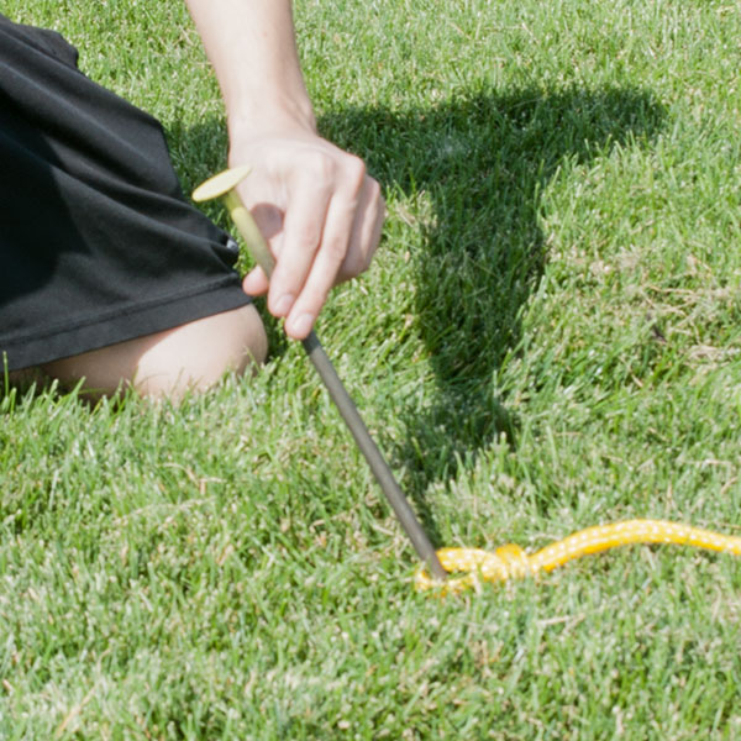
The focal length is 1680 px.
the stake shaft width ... 0.5 inches
